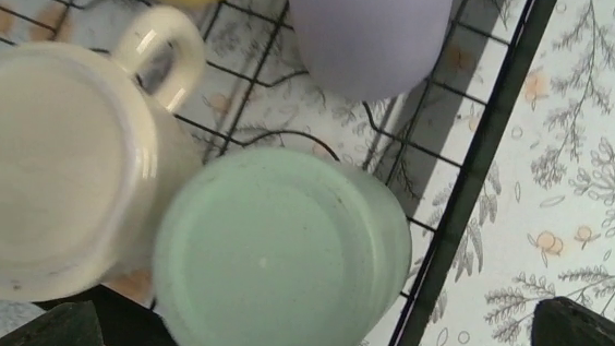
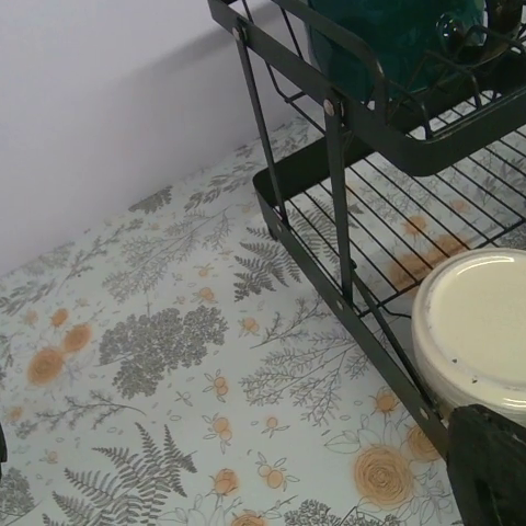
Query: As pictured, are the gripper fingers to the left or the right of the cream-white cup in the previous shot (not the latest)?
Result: Right.
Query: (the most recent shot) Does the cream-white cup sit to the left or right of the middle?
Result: Right.
